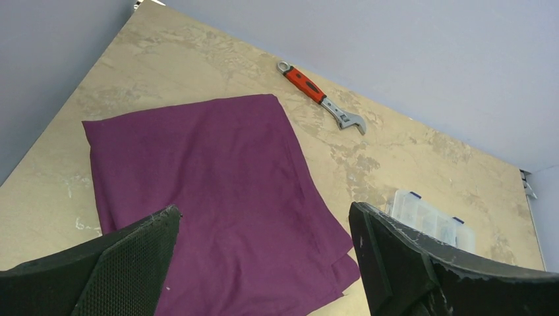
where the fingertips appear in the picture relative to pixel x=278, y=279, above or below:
above
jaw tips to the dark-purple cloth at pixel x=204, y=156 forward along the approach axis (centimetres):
21.1
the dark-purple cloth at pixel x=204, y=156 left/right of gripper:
left
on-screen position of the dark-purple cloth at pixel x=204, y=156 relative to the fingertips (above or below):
above
